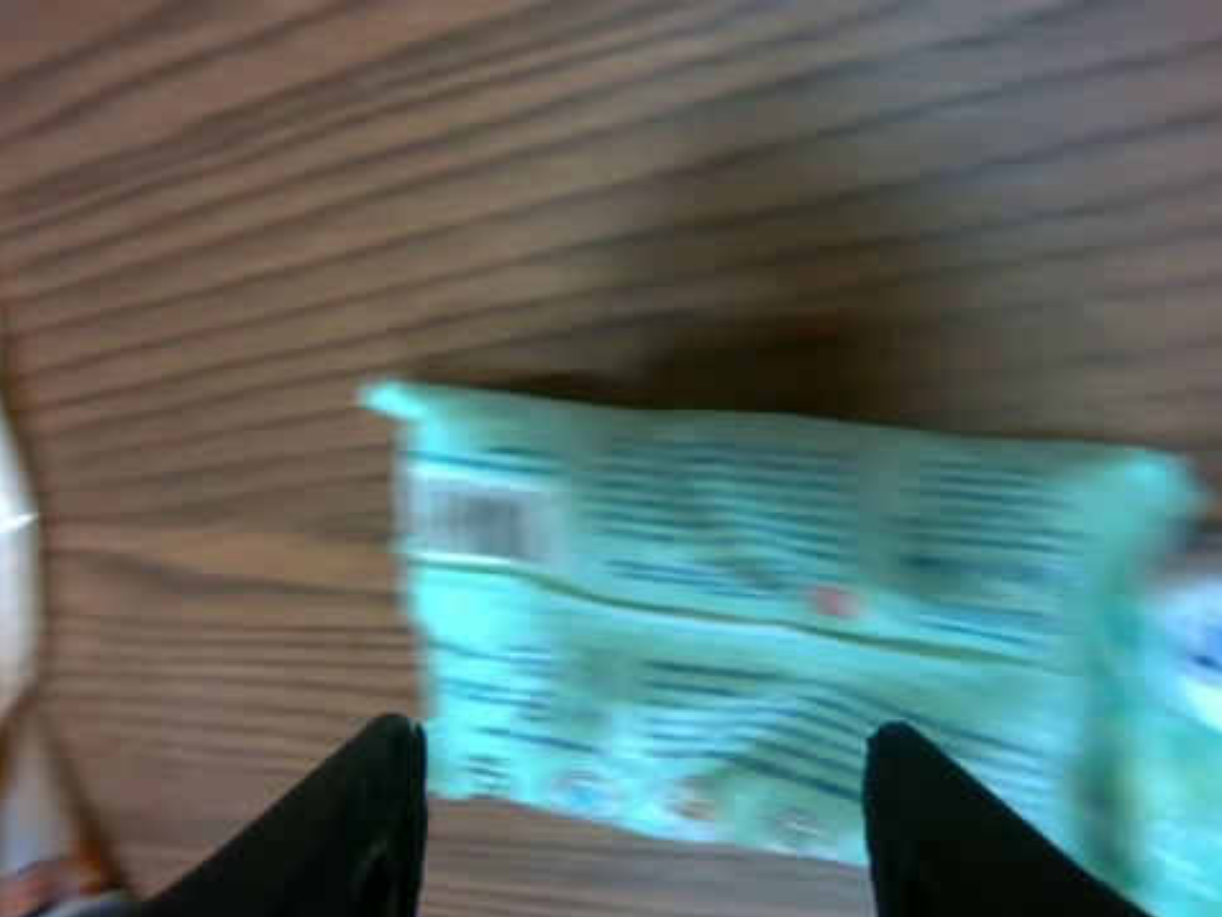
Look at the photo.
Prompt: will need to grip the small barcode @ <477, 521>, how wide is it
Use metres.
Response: Around 0.013m across.

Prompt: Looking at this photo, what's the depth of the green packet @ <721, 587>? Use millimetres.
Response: Approximately 132mm.

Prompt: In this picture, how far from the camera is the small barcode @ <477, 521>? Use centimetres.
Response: Around 14.0cm.

